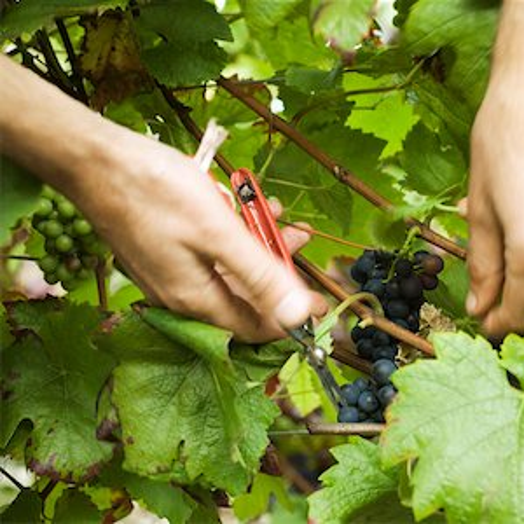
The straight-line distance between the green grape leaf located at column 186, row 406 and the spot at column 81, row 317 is eleven centimetres.
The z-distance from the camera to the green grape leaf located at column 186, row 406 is ninety-three centimetres.
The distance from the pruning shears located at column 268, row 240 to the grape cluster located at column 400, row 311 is ten centimetres.
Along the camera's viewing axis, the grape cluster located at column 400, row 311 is ninety-four centimetres out.
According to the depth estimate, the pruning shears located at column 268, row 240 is ninety centimetres from the camera.
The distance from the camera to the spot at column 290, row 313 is eighty-five centimetres.
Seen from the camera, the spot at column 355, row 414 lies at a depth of ninety centimetres.
